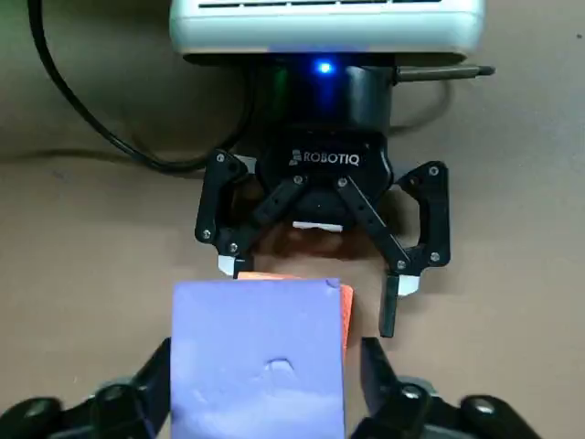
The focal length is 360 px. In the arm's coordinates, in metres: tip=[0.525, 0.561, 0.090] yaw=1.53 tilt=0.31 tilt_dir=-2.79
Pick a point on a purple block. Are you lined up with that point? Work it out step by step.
Purple block: pixel (257, 357)
Spot straight below the gripper: (274, 345)
Error right in the picture ≈ -0.001 m
Error up in the picture ≈ 0.001 m
Picture right, in the arm's axes = (cos(yaw), sin(yaw)) = (cos(1.53), sin(1.53)) = (0.041, 0.999)
Picture up, in the arm's axes = (-sin(yaw), cos(yaw)) = (-0.999, 0.041)
Move = error right × picture right + error up × picture up = -0.001 × (0.041, 0.999) + 0.001 × (-0.999, 0.041) = (-0.001, -0.001) m
New position = tip + move = (0.525, 0.561) + (-0.001, -0.001) = (0.524, 0.560) m
Distance to move = √((-0.001)² + (-0.001)²) = 0.001 m
Lined up (within 0.02 m)? 0.001 < 0.02, so yes
